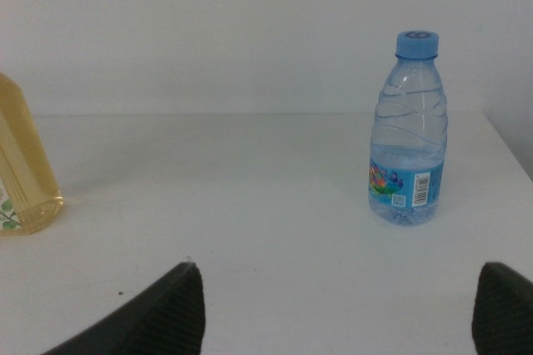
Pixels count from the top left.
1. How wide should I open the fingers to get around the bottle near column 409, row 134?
approximately 58mm
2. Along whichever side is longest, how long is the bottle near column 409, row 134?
approximately 162mm
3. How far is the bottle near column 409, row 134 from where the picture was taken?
approximately 357mm
